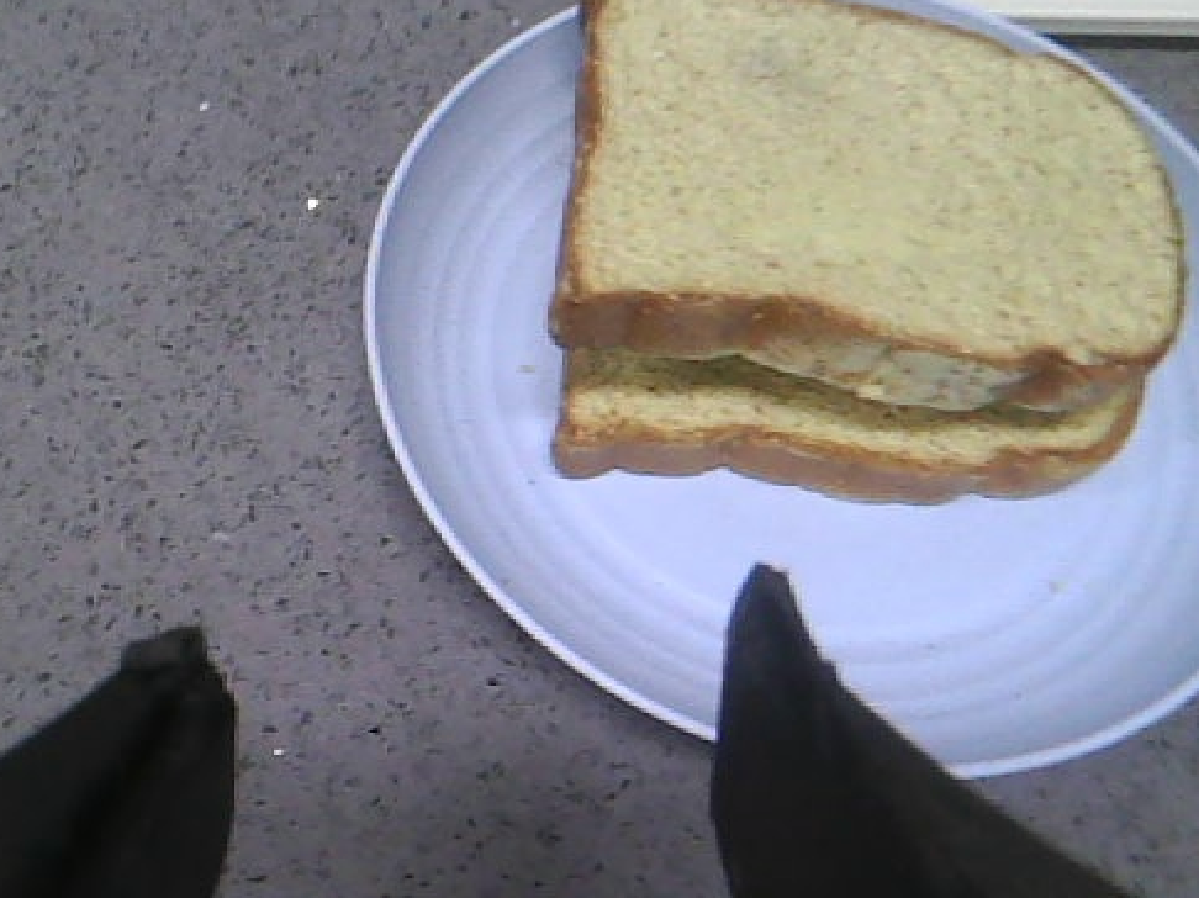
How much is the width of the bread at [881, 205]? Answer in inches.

It's about 5.6 inches across.

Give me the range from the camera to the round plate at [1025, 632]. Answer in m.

I'd say 0.283 meters.

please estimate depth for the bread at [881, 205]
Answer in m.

Its depth is about 0.274 meters.

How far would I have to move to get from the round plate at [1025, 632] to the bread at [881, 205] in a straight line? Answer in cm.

Estimated: 10.4 centimeters.

